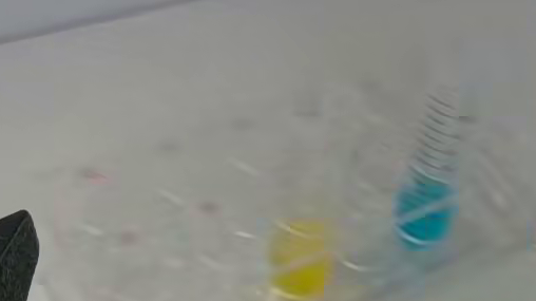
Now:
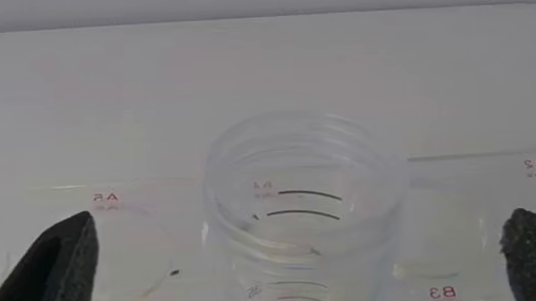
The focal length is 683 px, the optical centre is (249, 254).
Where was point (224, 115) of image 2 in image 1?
[141, 83]
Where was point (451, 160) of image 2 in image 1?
[295, 83]
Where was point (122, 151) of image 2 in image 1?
[85, 121]
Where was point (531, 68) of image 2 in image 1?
[321, 13]
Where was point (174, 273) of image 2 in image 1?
[161, 190]
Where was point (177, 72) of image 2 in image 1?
[93, 58]
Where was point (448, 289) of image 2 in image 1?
[323, 161]
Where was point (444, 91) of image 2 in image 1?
[275, 39]
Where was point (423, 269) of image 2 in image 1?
[305, 153]
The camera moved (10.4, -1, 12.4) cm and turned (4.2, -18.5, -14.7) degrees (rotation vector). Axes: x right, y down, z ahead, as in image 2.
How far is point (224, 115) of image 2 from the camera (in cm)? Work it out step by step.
Match in image 1: (141, 83)
Lens distortion: small
With the camera's turn undone = (141, 83) rotated by (-4.2, 18.5, 14.7) degrees = (402, 140)
Parallax in x = 402 - 224 = 178 px
Pixels from centre = 402 - 249 = 153 px
Depth = (focal length * move right - pixels from centre * move ahead) / parallax = (683 * 10.4 - 153 * 12.4) / 178 = (7103.2 - 1897.2) / 178 = 5206 / 178 = 29.2 cm
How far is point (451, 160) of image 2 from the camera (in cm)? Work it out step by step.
Match in image 1: (295, 83)
Lens distortion: small
With the camera's turn undone = (295, 83) rotated by (-4.2, 18.5, 14.7) degrees = (565, 171)
Parallax in x = 565 - 451 = 114 px
Pixels from centre = 565 - 249 = 316 px
Depth = (focal length * move right - pixels from centre * move ahead) / parallax = (683 * 10.4 - 316 * 12.4) / 114 = (7103.2 - 3918.4) / 114 = 3184.8 / 114 = 27.9 cm
